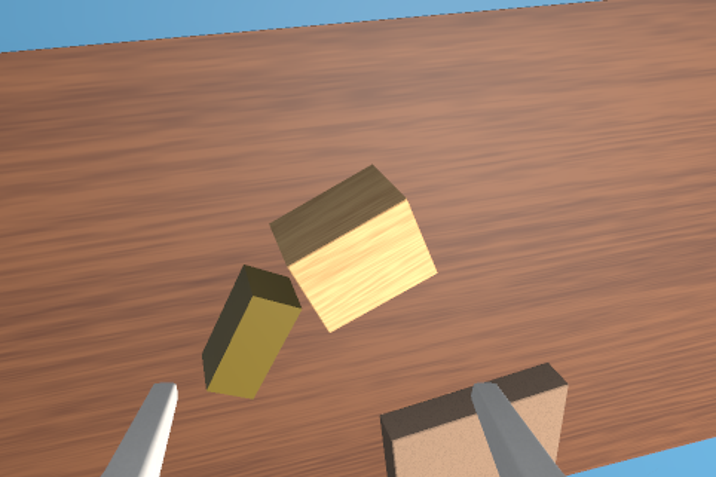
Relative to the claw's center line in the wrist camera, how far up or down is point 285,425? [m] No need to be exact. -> I'd say 0.14 metres down.
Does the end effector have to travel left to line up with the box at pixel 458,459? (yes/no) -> no
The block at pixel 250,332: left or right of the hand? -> Hmm, left.
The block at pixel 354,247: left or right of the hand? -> The answer is right.
